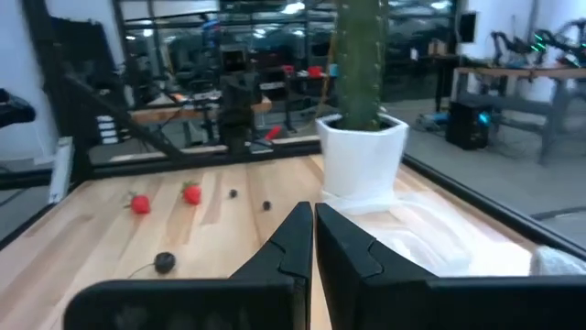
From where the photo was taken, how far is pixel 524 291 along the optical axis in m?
0.037

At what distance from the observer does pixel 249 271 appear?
61mm

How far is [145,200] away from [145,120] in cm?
132.0

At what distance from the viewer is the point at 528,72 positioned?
2719 millimetres

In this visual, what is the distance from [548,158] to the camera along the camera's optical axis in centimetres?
292.3

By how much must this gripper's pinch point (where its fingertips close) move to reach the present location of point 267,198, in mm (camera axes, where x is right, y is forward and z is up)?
(-52, 442, -43)

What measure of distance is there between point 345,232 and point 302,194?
479 mm

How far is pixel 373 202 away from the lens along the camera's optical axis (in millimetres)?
470

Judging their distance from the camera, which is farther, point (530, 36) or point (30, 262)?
point (530, 36)

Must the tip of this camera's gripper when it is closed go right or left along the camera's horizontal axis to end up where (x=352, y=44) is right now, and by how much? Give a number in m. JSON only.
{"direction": "right", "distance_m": 0.075}

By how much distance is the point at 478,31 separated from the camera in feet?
12.487

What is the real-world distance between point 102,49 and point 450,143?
370.9cm

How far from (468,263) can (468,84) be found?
4179mm

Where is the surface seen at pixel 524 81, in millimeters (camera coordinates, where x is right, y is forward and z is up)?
(2629, 3341, 943)

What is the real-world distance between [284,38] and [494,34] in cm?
262.3

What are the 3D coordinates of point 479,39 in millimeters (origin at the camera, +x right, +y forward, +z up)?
(2429, 3824, 1609)

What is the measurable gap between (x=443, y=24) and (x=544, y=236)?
457.6 cm

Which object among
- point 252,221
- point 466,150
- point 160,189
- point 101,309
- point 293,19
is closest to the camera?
point 101,309

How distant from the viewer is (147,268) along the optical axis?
38.1 centimetres

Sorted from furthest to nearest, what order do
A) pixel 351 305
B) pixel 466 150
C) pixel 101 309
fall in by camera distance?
pixel 466 150, pixel 351 305, pixel 101 309

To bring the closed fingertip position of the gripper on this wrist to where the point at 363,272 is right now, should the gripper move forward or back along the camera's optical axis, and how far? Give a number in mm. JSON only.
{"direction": "back", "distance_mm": 47}

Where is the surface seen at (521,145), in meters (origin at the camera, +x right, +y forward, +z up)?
(2.604, 3.350, 0.222)

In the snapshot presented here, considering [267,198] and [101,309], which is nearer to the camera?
[101,309]

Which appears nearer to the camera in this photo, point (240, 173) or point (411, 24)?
point (240, 173)

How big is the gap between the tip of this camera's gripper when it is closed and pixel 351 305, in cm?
4.2

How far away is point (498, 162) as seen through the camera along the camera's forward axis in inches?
116.16

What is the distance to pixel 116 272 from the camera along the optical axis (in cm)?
37.6
